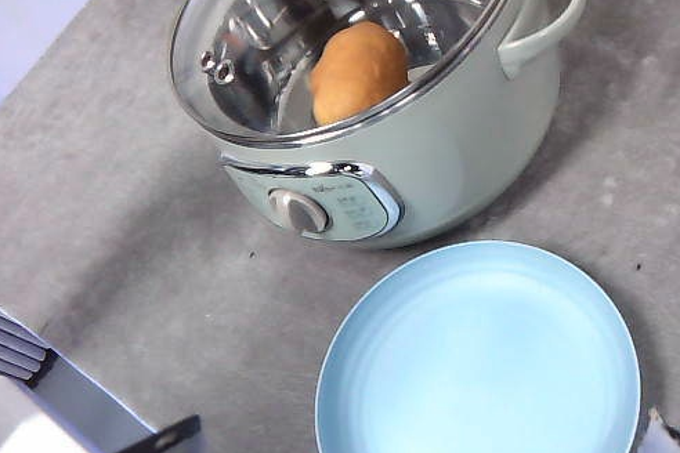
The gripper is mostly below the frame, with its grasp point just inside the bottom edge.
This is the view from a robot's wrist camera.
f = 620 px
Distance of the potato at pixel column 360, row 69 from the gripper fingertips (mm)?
326
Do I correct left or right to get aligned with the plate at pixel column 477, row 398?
right
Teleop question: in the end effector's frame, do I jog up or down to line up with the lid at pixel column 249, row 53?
up
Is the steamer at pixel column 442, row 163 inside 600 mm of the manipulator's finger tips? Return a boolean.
True
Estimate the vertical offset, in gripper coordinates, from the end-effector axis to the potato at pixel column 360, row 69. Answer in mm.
73 up
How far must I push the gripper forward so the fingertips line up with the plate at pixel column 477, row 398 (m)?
0.230
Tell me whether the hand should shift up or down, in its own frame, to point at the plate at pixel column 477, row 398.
down
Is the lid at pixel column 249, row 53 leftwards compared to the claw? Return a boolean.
True
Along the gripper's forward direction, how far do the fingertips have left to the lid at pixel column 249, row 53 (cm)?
35.4
